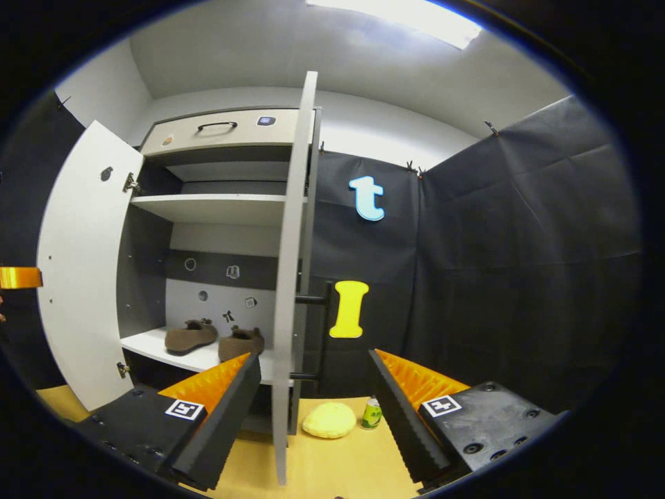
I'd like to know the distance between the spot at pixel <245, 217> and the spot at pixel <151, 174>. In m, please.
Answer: 0.369 metres
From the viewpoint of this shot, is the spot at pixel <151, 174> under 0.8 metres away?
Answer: Yes
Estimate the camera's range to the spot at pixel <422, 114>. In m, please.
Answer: 1.814 metres
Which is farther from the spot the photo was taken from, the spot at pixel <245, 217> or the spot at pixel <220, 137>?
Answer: The spot at pixel <245, 217>
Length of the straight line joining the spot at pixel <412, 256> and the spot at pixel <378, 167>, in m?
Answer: 0.638 metres
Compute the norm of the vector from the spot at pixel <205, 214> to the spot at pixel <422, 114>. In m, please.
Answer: 2.386 metres
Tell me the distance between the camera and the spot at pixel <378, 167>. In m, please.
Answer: 1.260 metres
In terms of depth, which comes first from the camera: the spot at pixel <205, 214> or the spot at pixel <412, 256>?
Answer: The spot at pixel <205, 214>
